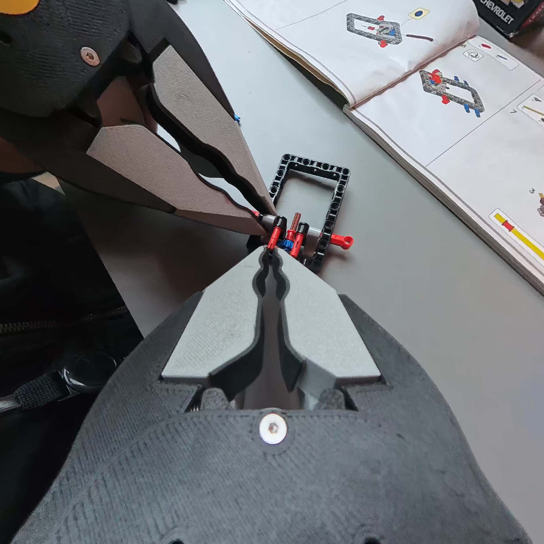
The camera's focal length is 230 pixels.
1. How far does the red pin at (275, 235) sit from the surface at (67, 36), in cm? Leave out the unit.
11.9
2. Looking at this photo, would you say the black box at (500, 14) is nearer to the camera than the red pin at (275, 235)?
no
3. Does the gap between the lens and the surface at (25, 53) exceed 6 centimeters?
yes
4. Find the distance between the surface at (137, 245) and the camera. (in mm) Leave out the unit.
169
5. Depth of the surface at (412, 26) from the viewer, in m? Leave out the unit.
0.235
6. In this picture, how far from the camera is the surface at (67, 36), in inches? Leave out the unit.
3.3
